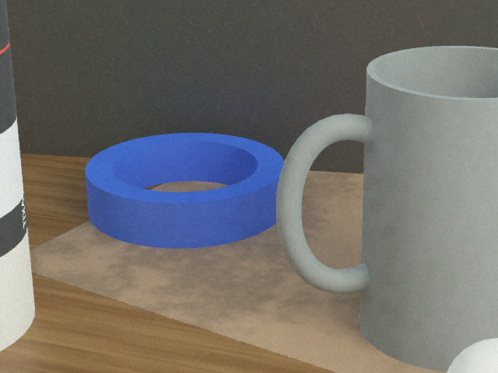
3D dist pixel (41, 354) to the mug at pixel (415, 203): 16.1 cm
the mug at pixel (415, 203) range from camera: 40.4 cm
estimated depth of pixel (223, 214): 53.0 cm
deeper of pixel (275, 341) and pixel (96, 1): pixel (96, 1)
